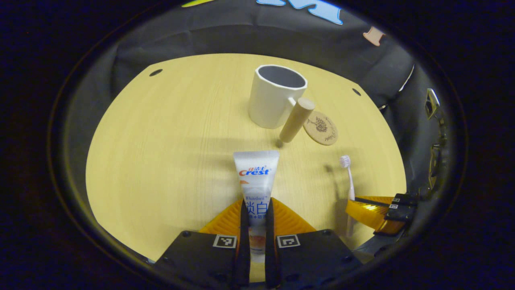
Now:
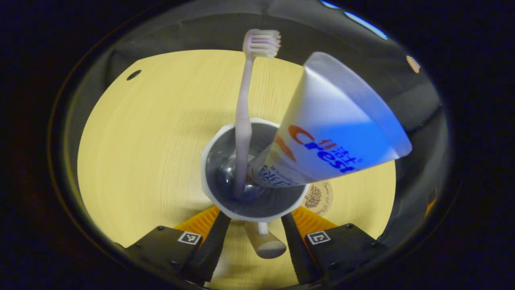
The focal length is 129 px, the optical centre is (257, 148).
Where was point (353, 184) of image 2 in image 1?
[352, 124]
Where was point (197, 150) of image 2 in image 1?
[232, 96]
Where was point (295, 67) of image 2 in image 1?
[283, 58]
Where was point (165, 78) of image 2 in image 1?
[190, 67]
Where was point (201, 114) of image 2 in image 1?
[229, 81]
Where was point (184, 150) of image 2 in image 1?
[222, 97]
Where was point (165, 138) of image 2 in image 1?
[205, 93]
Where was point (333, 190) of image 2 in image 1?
[334, 123]
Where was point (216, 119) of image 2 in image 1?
[241, 82]
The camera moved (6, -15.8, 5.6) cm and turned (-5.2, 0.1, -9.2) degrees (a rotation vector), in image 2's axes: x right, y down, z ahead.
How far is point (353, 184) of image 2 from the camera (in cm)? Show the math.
Match in image 1: (352, 124)
Lens distortion: too large to triangulate
Depth ≈ 23.4 cm
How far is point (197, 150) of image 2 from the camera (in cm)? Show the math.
Match in image 1: (232, 96)
Lens distortion: too large to triangulate
Depth ≈ 18.2 cm
